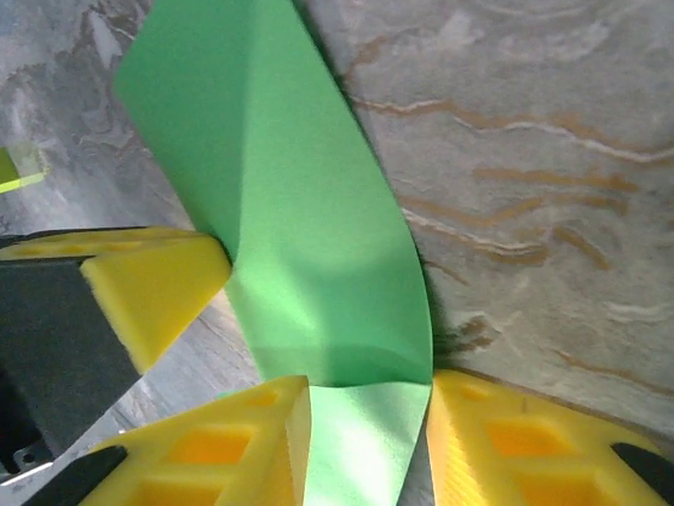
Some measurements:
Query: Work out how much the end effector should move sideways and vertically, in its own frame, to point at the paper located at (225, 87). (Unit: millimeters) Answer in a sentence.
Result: In the end effector's frame, pointing the fingers straight at the paper located at (225, 87) calls for a shift of 33 mm left and 52 mm up.
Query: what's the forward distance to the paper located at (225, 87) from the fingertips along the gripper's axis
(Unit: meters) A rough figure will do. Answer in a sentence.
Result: Counting only the direction the gripper points, the paper located at (225, 87) is ahead of the jaw tips by 0.04 m.
